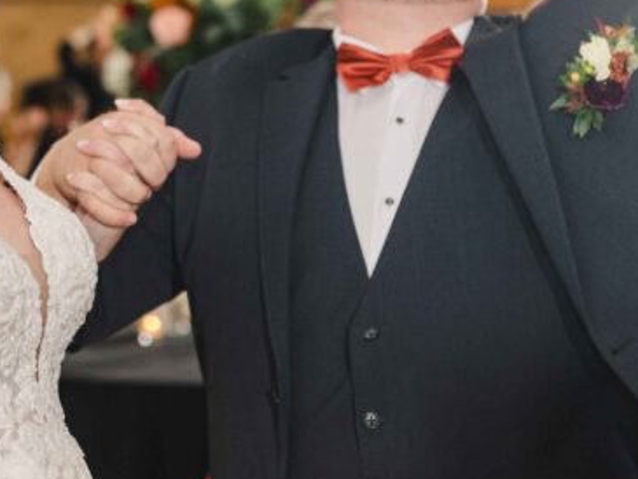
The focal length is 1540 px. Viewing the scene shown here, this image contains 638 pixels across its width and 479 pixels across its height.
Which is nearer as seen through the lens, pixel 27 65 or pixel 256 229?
pixel 256 229

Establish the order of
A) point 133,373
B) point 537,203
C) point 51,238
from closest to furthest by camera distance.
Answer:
1. point 51,238
2. point 537,203
3. point 133,373

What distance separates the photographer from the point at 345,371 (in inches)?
79.9

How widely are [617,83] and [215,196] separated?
1.81 feet

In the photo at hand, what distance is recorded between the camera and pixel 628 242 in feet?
6.48

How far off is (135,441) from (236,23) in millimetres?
1361

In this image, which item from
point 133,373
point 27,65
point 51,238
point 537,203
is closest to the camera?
point 51,238

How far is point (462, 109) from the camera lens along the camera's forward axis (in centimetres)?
210

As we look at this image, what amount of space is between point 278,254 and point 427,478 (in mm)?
337

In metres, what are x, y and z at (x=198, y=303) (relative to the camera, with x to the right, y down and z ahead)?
(-0.17, 0.09, 2.13)

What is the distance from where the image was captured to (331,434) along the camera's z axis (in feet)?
6.66

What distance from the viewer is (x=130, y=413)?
3368mm

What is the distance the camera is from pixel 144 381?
326 centimetres

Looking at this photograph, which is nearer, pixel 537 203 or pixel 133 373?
pixel 537 203

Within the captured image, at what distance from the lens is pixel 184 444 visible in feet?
11.4

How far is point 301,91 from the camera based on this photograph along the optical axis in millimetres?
2162

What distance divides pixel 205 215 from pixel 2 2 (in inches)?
355

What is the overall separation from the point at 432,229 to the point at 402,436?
0.27 metres

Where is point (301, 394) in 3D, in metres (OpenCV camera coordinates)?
(-0.02, 0.20, 2.04)

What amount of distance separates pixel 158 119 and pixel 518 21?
56cm

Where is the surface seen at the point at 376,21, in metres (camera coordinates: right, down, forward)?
(0.08, -0.31, 2.17)

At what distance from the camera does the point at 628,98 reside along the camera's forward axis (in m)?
2.05

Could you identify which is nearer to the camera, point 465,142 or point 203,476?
point 465,142
